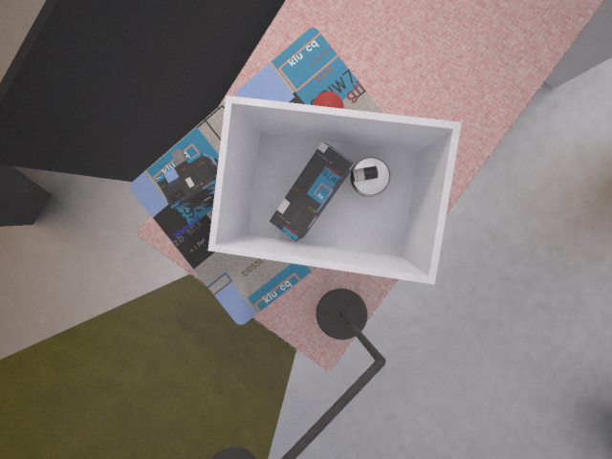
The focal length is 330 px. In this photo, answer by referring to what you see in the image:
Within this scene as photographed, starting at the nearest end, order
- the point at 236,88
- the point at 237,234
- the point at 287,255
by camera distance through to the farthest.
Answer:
the point at 287,255 < the point at 237,234 < the point at 236,88

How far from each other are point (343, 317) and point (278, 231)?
0.792 ft

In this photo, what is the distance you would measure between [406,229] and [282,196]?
29.0cm

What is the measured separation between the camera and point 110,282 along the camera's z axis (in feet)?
5.039

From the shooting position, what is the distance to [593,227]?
53.11 inches

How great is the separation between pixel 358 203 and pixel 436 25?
0.418 m

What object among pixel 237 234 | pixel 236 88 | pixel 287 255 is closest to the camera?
pixel 287 255

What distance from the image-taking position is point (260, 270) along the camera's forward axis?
2.588ft

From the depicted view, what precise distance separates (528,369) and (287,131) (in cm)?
143.8

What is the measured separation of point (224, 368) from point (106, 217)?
3.072 feet

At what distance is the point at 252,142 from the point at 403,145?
0.316 metres

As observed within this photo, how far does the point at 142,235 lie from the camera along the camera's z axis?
80.8 cm

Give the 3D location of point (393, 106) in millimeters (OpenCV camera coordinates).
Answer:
(194, -273, 742)

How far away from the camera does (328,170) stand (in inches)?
25.97

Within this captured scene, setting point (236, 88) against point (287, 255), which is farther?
point (236, 88)

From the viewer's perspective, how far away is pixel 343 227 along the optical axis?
76.3 cm

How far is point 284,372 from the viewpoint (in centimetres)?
125.8

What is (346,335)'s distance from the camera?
0.764m

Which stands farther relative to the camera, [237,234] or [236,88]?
[236,88]

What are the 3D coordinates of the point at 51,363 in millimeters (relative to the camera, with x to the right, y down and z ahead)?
(-541, 285, 710)

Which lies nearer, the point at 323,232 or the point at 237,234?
the point at 237,234

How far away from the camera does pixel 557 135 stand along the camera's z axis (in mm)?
1339

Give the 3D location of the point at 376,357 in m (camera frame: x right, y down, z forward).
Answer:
(0.095, 0.173, 0.453)
